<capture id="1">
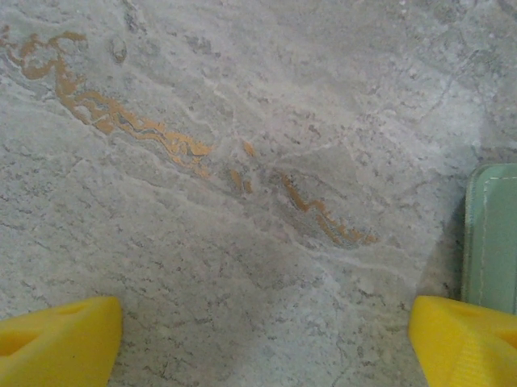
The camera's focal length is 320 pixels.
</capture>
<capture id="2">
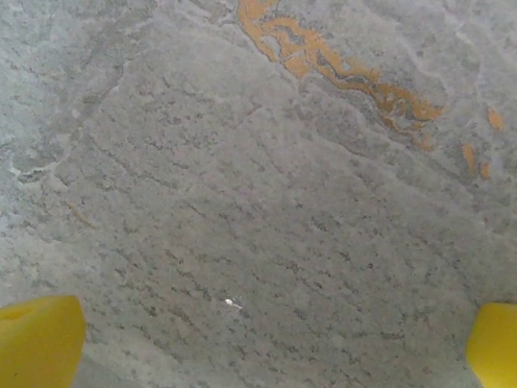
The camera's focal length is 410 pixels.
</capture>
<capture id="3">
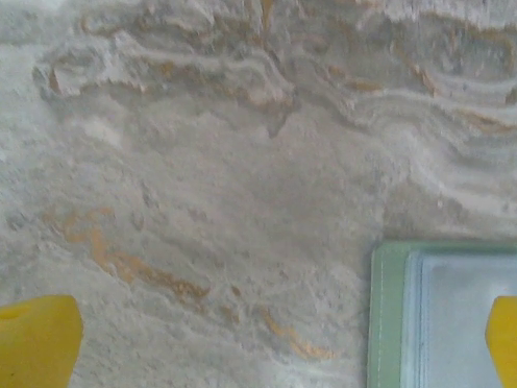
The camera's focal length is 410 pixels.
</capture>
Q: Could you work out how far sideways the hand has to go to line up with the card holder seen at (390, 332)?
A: 1.7 inches to the right
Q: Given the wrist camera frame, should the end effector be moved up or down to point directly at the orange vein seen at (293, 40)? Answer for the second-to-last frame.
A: Up
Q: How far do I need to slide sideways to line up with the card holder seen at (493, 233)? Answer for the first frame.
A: 2.3 inches to the right
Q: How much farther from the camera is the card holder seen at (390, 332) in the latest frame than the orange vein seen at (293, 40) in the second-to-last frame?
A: 2.8 inches
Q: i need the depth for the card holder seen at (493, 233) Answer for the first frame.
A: Roughly 3.2 inches
